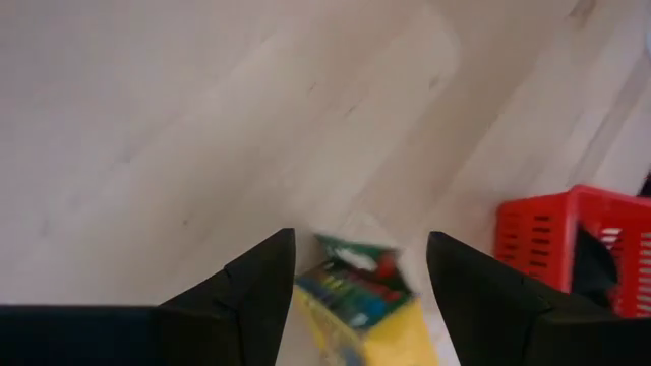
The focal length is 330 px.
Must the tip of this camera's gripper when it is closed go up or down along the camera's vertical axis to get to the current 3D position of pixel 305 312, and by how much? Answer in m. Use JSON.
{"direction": "down", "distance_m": 0.049}

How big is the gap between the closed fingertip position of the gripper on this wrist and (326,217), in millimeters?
80

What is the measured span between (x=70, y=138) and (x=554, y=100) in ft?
1.11

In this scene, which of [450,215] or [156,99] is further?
[450,215]

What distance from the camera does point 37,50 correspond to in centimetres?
13.7

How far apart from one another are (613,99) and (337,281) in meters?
0.34

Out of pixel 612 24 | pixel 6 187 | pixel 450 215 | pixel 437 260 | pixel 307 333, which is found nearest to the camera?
pixel 437 260

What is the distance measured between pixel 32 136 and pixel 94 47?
0.152 feet

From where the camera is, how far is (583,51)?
29.5 centimetres

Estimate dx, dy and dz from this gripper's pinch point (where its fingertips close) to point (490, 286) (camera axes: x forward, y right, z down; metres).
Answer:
(-0.039, 0.025, 0.002)

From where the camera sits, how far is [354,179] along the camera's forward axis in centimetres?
19.7

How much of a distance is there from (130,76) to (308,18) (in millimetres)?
99

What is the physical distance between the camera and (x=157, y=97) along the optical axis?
6.10 inches

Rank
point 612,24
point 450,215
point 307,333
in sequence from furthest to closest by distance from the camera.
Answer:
point 612,24
point 450,215
point 307,333

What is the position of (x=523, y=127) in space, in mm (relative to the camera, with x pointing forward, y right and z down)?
(260, 155, -48)

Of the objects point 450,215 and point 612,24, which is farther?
point 612,24

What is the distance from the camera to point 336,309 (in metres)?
0.13

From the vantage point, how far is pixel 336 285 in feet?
0.50

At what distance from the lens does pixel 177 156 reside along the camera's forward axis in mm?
158

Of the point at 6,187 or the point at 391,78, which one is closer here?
the point at 6,187

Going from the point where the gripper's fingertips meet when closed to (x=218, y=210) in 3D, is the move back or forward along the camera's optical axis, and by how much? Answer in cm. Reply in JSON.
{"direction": "forward", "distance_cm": 5.6}

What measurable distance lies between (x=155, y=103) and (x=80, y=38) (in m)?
0.04

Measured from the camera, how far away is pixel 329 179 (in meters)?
0.19

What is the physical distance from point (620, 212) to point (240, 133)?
0.29 m

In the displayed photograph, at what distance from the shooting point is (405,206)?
0.694ft

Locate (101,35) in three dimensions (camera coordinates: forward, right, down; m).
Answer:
(0.146, -0.102, -0.069)

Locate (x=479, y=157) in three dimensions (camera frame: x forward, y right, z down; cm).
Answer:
(23.9, 11.0, -2.3)
